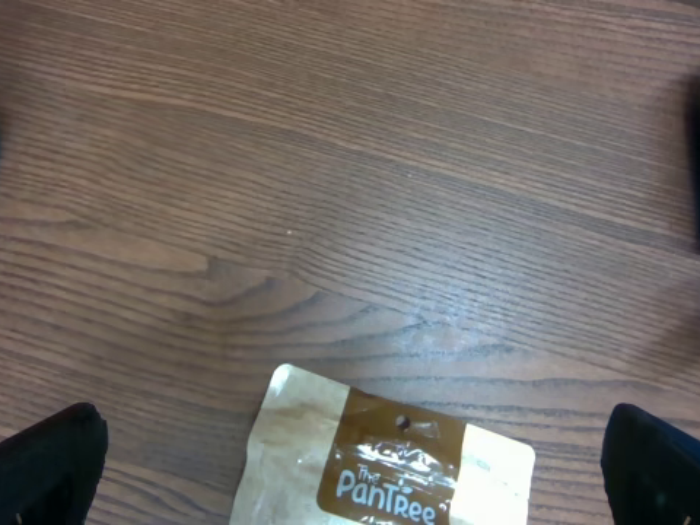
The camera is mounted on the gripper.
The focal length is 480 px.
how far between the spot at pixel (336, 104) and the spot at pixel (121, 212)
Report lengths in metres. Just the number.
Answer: 0.146
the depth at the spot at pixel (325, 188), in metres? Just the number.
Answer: 0.289
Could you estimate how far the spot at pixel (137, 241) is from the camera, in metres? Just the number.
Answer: 0.279
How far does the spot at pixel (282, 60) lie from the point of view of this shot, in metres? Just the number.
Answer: 0.300
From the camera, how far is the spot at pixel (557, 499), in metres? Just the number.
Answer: 0.269
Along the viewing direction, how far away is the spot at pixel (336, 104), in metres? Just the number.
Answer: 0.297
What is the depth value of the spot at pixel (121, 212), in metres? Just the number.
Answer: 0.281
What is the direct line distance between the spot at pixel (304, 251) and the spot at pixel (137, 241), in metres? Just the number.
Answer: 0.098
